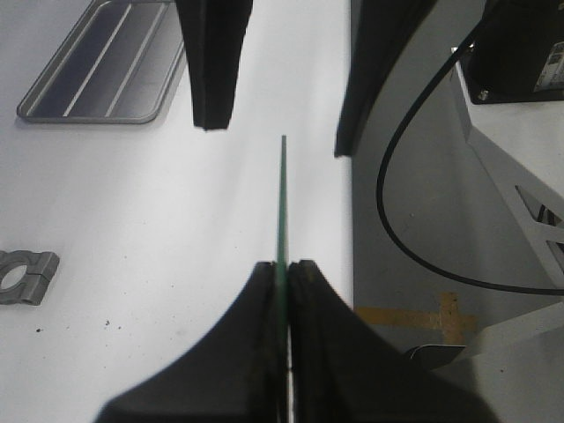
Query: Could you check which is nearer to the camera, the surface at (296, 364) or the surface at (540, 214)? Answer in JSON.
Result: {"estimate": "surface at (296, 364)"}
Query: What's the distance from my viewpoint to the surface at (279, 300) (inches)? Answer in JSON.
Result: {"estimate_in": 4.1}
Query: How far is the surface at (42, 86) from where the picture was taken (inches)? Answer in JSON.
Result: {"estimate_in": 18.2}
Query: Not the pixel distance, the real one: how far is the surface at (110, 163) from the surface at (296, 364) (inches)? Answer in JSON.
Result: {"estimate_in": 13.5}
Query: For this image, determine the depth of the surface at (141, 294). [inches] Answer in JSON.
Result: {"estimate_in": 12.1}
